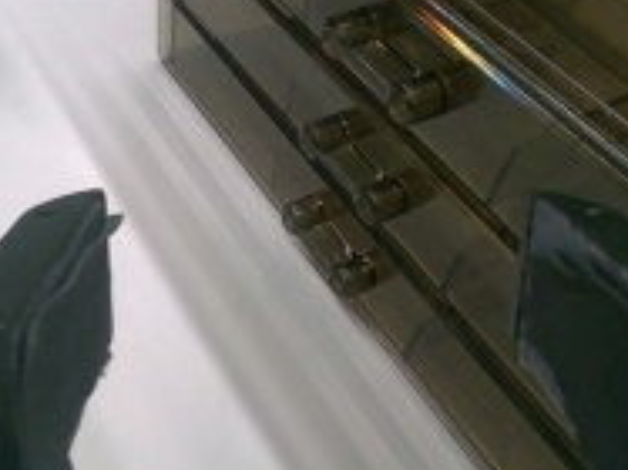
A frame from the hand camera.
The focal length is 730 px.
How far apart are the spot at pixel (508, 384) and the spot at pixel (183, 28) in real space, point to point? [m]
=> Approximately 0.162 m
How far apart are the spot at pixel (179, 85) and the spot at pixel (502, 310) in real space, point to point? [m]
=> Approximately 0.160 m
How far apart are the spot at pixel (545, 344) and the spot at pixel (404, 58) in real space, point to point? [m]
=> Approximately 0.083 m
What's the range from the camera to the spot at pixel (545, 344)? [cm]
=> Approximately 10.2 cm
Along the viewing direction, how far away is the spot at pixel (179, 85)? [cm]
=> Approximately 27.7 cm
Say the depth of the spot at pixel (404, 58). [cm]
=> Approximately 16.3 cm
